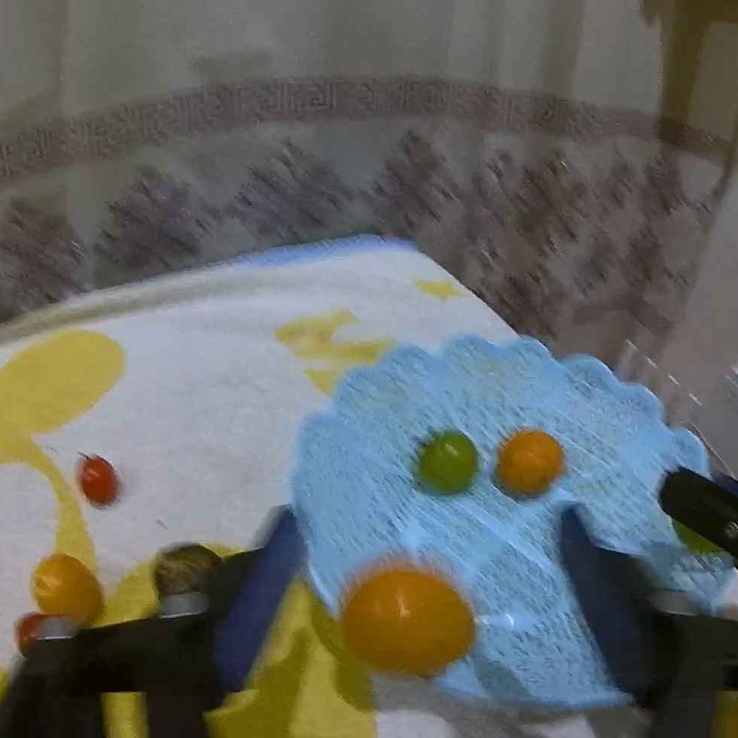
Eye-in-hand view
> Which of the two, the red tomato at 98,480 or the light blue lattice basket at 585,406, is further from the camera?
The light blue lattice basket
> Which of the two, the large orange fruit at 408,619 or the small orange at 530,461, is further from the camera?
The small orange
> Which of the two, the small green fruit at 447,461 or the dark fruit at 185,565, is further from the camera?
The small green fruit
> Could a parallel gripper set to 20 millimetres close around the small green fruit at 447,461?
No
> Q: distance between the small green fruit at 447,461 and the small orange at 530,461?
Roughly 45 millimetres
